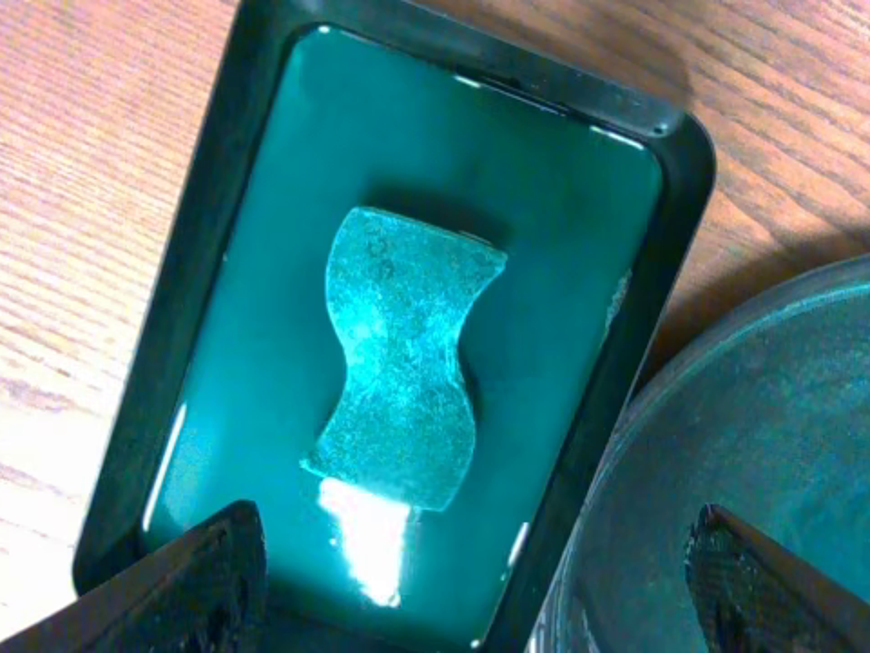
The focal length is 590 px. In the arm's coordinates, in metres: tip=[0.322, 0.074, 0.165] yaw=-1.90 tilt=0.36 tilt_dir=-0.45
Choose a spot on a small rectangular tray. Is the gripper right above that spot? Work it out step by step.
Small rectangular tray: at (165, 363)
Where the gripper would land: (458, 376)
Offset right in the picture ≈ -0.122 m
Offset up in the picture ≈ 0.004 m
Picture right, in the arm's axes = (cos(yaw), sin(yaw)) = (cos(-1.90), sin(-1.90)) = (-0.323, -0.946)
Picture up, in the arm's axes = (-sin(yaw), cos(yaw)) = (0.946, -0.323)
Move = offset right × picture right + offset up × picture up = -0.122 × (-0.323, -0.946) + 0.004 × (0.946, -0.323) = (0.043, 0.114) m
Target = tip + move = (0.322, 0.074) + (0.043, 0.114) = (0.365, 0.188) m
Distance to move = √(0.043² + 0.114²) = 0.122 m
Lined up (within 0.02 m)? 0.122 ≥ 0.02, so no
